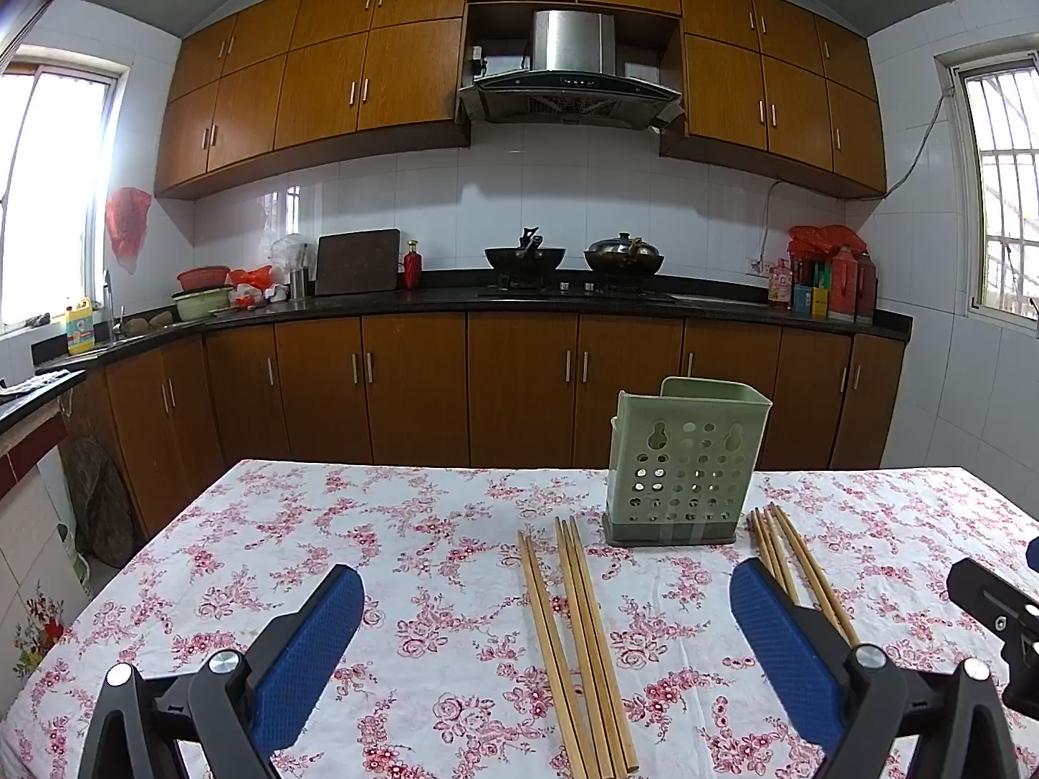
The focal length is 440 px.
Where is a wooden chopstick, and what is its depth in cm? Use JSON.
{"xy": [570, 570], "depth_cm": 35.0}
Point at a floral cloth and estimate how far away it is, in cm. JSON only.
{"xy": [427, 767], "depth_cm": 18.1}
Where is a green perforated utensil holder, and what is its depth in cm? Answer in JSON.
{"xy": [686, 447], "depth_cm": 35.4}
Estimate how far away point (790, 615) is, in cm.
8.2
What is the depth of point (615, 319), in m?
1.458
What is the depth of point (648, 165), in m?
1.749
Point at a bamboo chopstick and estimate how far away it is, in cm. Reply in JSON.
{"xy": [582, 764], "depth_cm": 18.8}
